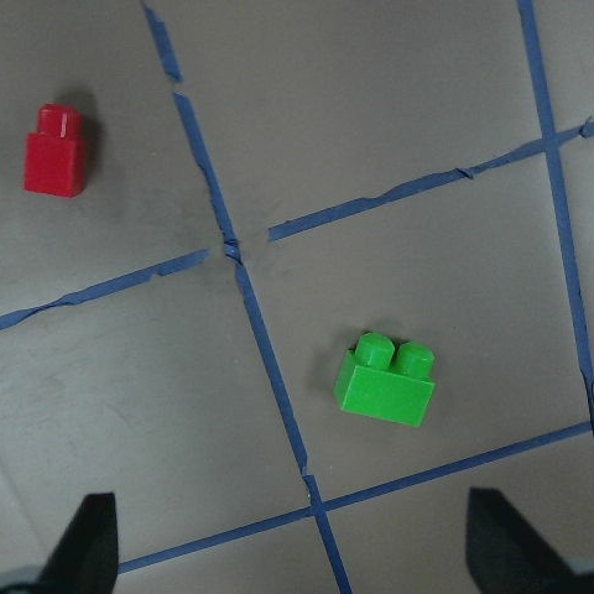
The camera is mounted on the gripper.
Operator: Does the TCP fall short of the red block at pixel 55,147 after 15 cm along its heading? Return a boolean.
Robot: true
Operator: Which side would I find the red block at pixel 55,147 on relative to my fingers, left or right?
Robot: That's left.
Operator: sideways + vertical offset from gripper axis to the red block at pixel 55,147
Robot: You'd move 13.5 cm left and 12.9 cm up.
